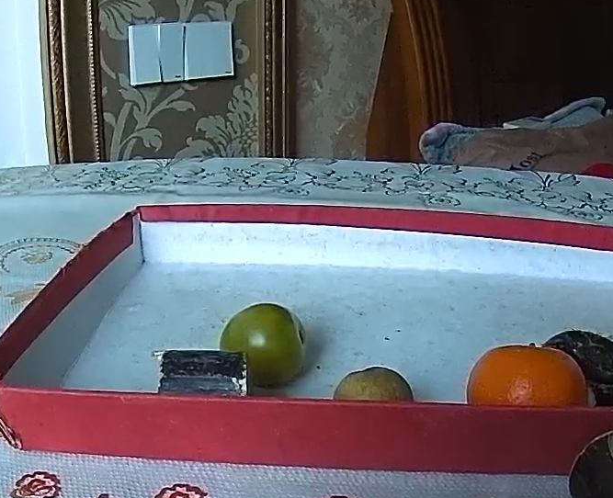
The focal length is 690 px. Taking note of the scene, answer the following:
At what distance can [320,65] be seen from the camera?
124.1 cm

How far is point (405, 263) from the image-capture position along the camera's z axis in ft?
1.279

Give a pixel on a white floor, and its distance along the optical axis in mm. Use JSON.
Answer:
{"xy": [413, 310], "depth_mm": 342}

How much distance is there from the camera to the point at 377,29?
4.318ft

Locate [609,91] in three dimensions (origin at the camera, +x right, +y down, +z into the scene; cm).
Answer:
(82.9, -46.9, 175.8)

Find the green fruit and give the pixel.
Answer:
(263,344)

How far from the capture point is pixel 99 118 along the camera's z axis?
3.084 feet

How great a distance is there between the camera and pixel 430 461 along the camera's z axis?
21.9 centimetres

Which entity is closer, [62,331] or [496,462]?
[496,462]

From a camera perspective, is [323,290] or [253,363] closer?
[253,363]

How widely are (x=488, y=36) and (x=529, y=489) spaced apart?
130.5 cm

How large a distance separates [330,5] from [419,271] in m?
0.958

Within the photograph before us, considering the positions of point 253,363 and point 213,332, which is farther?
point 213,332

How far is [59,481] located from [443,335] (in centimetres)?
18.4

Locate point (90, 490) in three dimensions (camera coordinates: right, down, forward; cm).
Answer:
(-7.3, 7.9, 21.3)

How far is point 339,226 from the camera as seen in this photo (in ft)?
1.277

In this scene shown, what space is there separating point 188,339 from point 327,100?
101.8cm

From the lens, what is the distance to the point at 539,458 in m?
0.215

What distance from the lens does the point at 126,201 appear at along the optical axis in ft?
1.736
